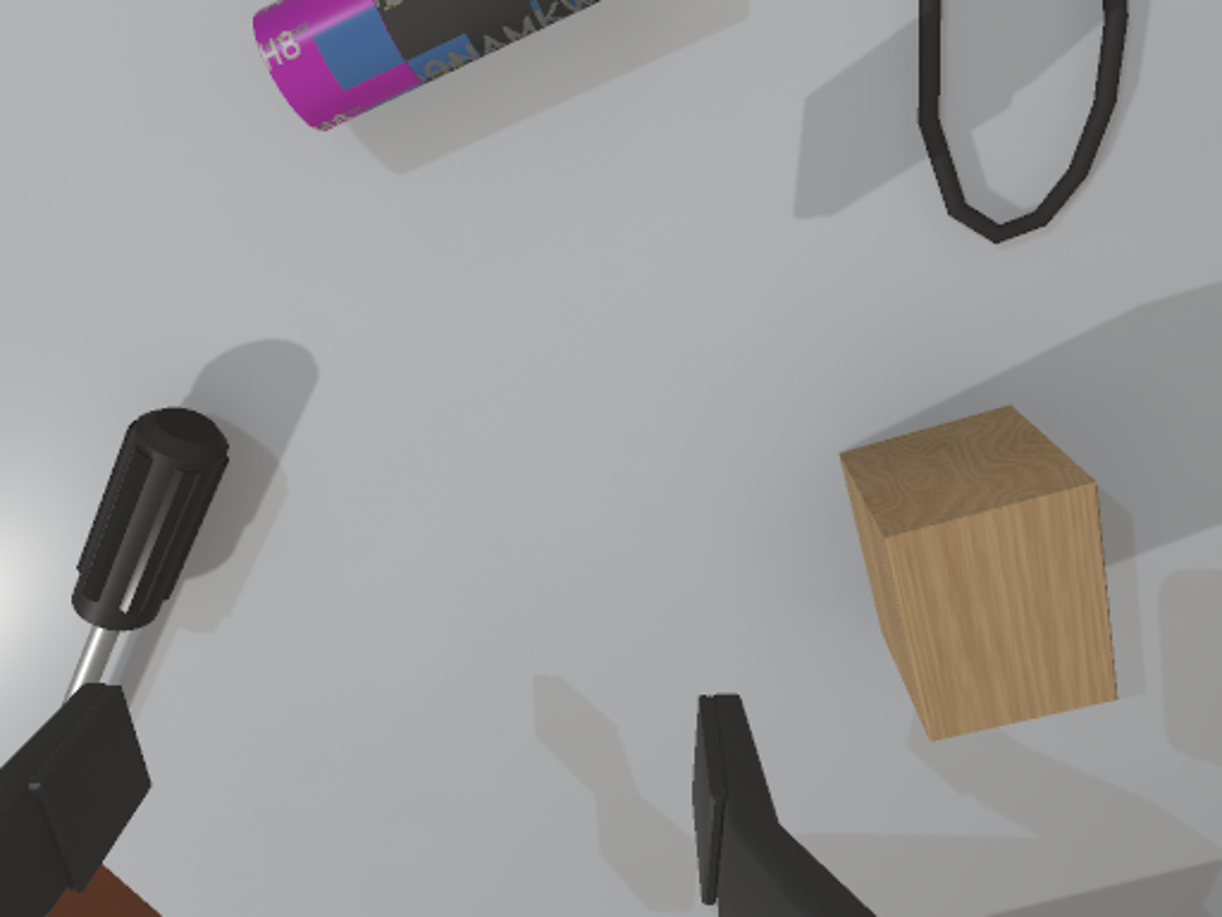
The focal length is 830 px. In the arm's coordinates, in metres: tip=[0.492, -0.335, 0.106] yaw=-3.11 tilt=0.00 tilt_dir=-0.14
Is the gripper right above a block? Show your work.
Block: pixel (984, 571)
Where the gripper would land: (492, 496)
Error right in the picture ≈ 0.098 m
Error up in the picture ≈ 0.007 m (measured in the arm's xy plane; from this camera angle, the point appears below the landing spot)
Picture right, in the arm's axes = (cos(yaw), sin(yaw)) = (cos(-3.11), sin(-3.11)) = (-1.000, -0.032)
Picture up, in the arm's axes = (-sin(yaw), cos(yaw)) = (0.032, -1.000)
Move = error right × picture right + error up × picture up = 0.098 × (-1.000, -0.032) + 0.007 × (0.032, -1.000) = (-0.098, -0.010) m
Target = tip + move = (0.492, -0.335) + (-0.098, -0.010) = (0.394, -0.345) m
Length of the move = √((-0.098)² + (-0.010)²) = 0.099 m
Lined up (within 0.02 m)? 0.099 ≥ 0.02, so no
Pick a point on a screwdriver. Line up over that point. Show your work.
Screwdriver: pixel (144, 528)
Where the gripper would land: (492, 496)
Error right in the picture ≈ -0.072 m
Error up in the picture ≈ 0.000 m
Picture right, in the arm's axes = (cos(yaw), sin(yaw)) = (cos(-3.11), sin(-3.11)) = (-1.000, -0.032)
Picture up, in the arm's axes = (-sin(yaw), cos(yaw)) = (0.032, -1.000)
Move = error right × picture right + error up × picture up = -0.072 × (-1.000, -0.032) + 0.000 × (0.032, -1.000) = (0.072, 0.002) m
Target = tip + move = (0.492, -0.335) + (0.072, 0.002) = (0.564, -0.333) m
Length of the move = √(0.072² + 0.002²) = 0.072 m
Lined up already (within 0.02 m)? 0.072 ≥ 0.02, so no
